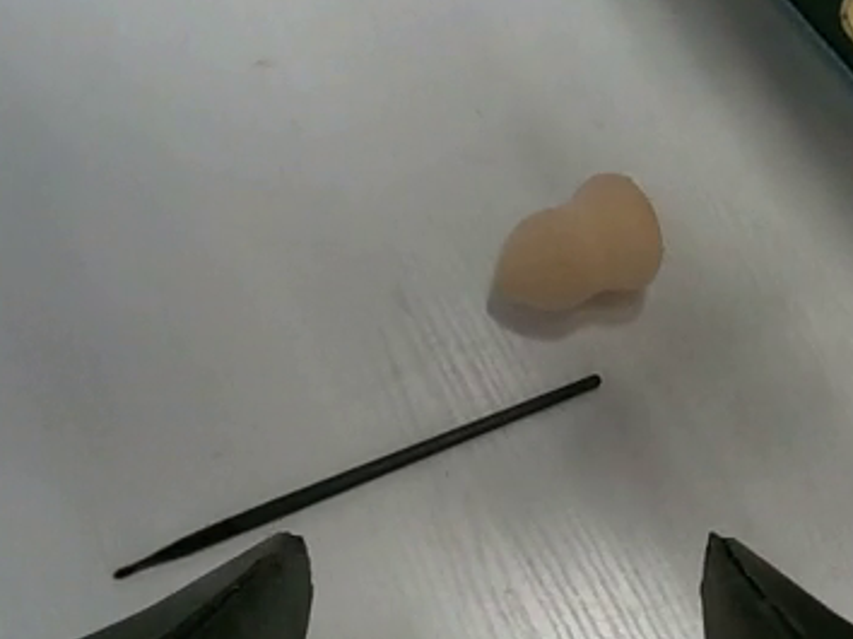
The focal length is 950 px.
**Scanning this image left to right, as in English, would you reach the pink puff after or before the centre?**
After

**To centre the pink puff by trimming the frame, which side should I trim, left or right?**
Left

